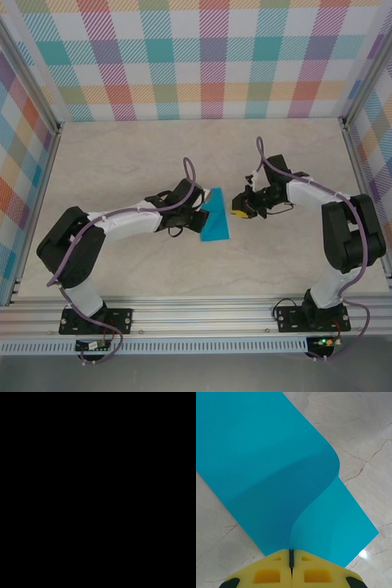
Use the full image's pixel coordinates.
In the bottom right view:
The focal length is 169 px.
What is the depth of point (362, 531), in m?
0.16
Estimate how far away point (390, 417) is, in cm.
17.6
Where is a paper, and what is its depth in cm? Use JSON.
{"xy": [263, 465], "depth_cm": 14.2}
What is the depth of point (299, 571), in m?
0.07
